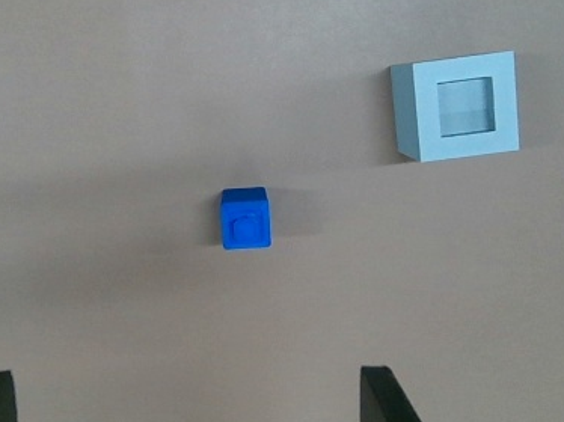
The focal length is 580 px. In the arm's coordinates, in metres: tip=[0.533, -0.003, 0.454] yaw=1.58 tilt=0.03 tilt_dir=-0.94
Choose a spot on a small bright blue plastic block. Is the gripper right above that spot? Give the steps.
Small bright blue plastic block: pixel (245, 208)
Spot straight below the gripper: (234, 150)
Error right in the picture: about 0.010 m
Error up in the picture: about -0.049 m
Picture right, in the arm's axes = (cos(yaw), sin(yaw)) = (cos(1.58), sin(1.58)) = (-0.009, 1.000)
Picture up, in the arm's axes = (-sin(yaw), cos(yaw)) = (-1.000, -0.009)
Move = error right * picture right + error up * picture up = 0.010 * (-0.009, 1.000) + (-0.049) * (-1.000, -0.009) = (0.049, 0.010) m
Goal = tip + move = (0.533, -0.003) + (0.049, 0.010) = (0.582, 0.007) m
Distance to move = sqrt(0.049^2 + 0.010^2) = 0.050 m
Lined up (within 0.02 m)? 0.050 >= 0.02, so no
